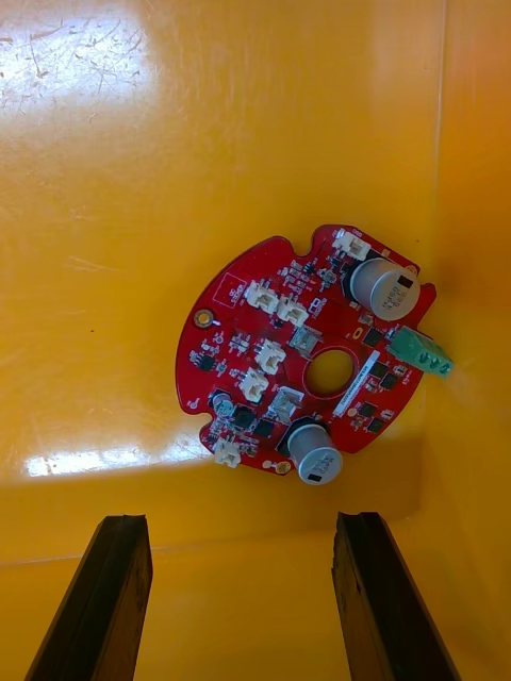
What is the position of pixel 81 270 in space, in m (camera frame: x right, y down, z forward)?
(-0.054, -0.020, 0.138)

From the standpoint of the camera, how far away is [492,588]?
0.456 feet

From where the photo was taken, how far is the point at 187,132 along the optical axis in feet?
0.41

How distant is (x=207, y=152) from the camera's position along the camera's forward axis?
129 mm

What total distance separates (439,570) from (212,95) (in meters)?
0.19

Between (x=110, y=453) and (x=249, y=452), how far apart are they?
0.179 ft

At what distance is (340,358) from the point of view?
5.85 inches

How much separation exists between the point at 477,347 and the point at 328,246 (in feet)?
0.18

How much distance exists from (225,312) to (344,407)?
0.198 ft

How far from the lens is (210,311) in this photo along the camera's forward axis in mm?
129

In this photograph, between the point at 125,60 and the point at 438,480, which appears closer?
the point at 125,60

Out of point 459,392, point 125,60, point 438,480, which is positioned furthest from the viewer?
point 438,480

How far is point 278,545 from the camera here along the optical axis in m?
0.18

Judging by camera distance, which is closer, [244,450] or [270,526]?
[244,450]

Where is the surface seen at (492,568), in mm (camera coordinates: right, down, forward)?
(82, 79, 138)

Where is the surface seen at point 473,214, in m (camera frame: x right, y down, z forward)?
(0.068, -0.034, 0.123)

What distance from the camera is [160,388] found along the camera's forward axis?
0.15 metres

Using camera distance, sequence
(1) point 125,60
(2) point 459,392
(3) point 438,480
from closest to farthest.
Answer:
1. (1) point 125,60
2. (2) point 459,392
3. (3) point 438,480

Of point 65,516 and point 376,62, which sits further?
point 65,516

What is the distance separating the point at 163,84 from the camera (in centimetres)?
12.2

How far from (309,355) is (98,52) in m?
0.11

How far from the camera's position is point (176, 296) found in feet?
0.47

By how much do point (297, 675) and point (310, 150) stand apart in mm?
174
